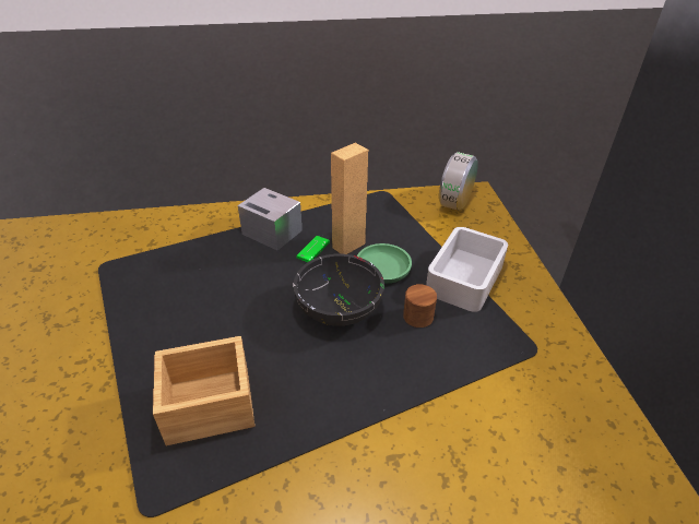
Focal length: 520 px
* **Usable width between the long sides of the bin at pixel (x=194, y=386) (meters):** 0.061
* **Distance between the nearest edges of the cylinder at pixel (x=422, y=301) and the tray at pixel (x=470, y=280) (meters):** 0.023
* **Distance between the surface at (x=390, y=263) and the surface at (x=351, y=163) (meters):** 0.152
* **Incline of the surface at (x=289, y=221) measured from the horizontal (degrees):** 90
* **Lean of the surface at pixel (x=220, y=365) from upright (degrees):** 0
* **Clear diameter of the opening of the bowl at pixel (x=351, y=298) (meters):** 0.100
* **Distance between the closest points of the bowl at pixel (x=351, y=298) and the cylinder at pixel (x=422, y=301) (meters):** 0.026
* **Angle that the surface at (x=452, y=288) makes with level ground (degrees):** 90
